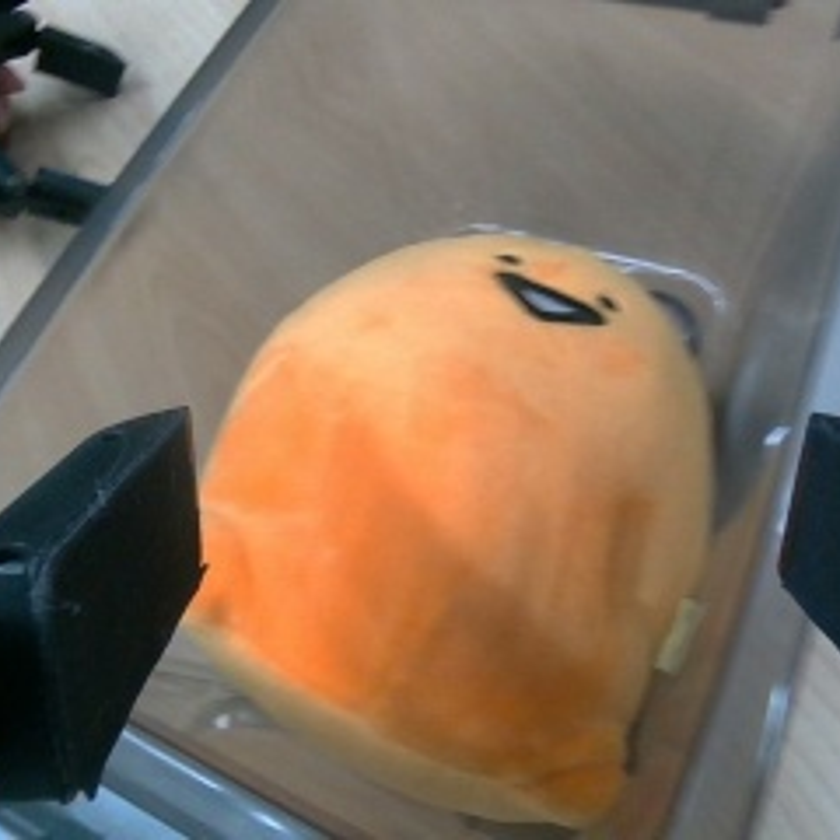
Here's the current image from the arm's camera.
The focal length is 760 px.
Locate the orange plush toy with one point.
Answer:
(463, 540)
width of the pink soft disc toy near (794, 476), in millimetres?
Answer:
This photo doesn't show any pink soft disc toy.
